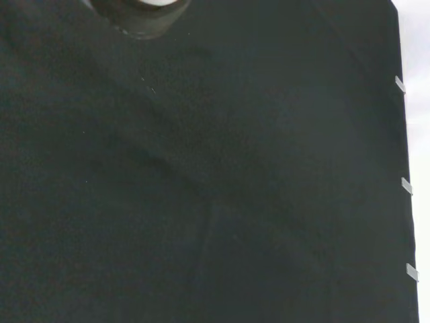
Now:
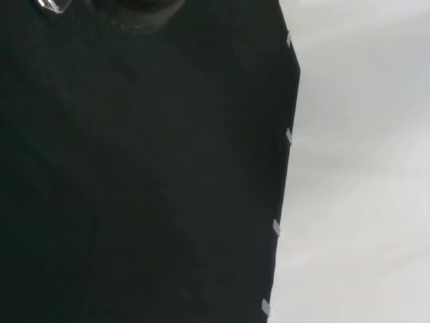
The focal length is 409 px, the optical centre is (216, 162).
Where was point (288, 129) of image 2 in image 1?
[397, 77]
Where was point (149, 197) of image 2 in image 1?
[254, 174]
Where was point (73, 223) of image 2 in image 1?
[184, 209]
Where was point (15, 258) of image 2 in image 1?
[137, 248]
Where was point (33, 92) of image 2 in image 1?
[121, 94]
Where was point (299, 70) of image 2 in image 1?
[396, 10]
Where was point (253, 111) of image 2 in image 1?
[351, 66]
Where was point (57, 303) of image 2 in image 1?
[185, 286]
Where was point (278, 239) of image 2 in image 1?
[411, 198]
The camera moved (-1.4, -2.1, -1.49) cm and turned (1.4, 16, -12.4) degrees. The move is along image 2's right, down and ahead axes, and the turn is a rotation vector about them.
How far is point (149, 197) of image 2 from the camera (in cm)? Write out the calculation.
Match in image 1: (254, 174)
Lens distortion: small
Corrected for the turn = (254, 174) rotated by (-1.4, -16, 12.4) degrees = (135, 180)
Shift in y = 180 - 197 = -17 px
Pixels from centre = 180 - 162 = 18 px
Depth = (focal length * move down - pixels from centre * move ahead) / shift = (409 * (-2.1) - 18 * (-1.49)) / (-17) = (-858.9 - (-26.82)) / (-17) = -832.08 / (-17) = 48.9 cm
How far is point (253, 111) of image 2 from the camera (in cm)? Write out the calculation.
Match in image 1: (351, 66)
Lens distortion: small
Corrected for the turn = (351, 66) rotated by (-1.4, -16, 12.4) degrees = (248, 99)
Shift in y = 99 - 111 = -12 px
Pixels from centre = 99 - 162 = -63 px
Depth = (focal length * move down - pixels from centre * move ahead) / shift = (409 * (-2.1) - (-63) * (-1.49)) / (-12) = (-858.9 - 93.87) / (-12) = -952.77 / (-12) = 79.4 cm
